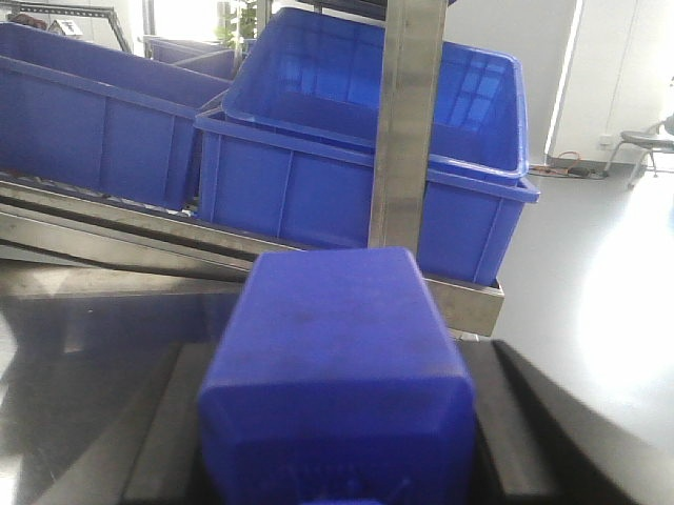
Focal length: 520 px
distance the blue bin at (348, 158) to point (146, 61): 48.3 cm
sensor-to-point (483, 155) distance: 88.5 cm
point (260, 330) to point (621, 403) straight line: 174.5 cm
pixel of the steel shelf post: (409, 126)
